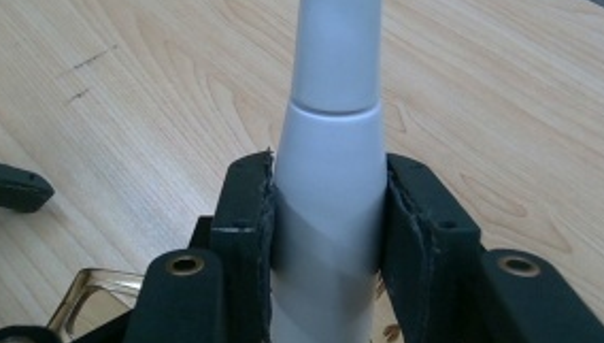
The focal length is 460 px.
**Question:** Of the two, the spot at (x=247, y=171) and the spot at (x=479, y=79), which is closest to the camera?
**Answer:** spot at (x=247, y=171)

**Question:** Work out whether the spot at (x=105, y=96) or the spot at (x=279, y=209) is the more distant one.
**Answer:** spot at (x=105, y=96)

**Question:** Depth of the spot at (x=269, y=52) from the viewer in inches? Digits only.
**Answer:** 11.2

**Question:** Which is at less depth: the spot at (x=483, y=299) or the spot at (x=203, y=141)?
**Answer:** spot at (x=483, y=299)

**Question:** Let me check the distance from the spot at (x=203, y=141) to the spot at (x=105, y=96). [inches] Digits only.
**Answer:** 2.6

